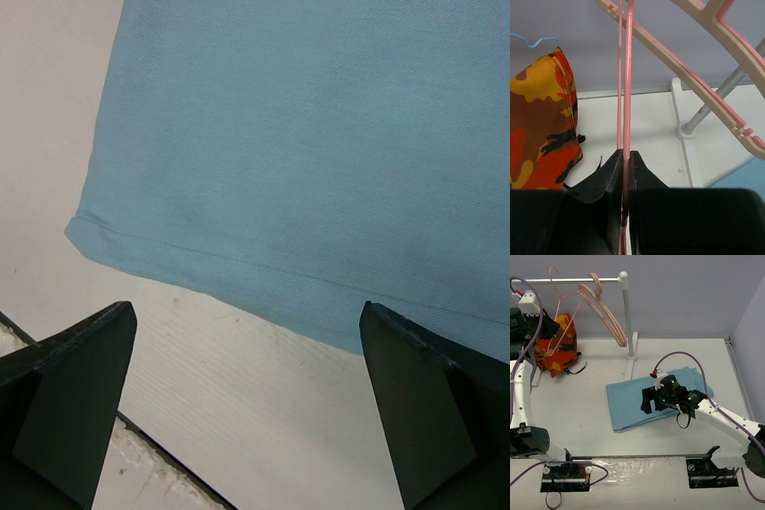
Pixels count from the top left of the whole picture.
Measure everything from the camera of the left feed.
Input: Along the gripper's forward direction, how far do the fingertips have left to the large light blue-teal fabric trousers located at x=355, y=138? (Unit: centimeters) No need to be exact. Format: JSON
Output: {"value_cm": 13}
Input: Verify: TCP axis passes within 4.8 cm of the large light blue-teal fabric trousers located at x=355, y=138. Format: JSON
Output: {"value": false}
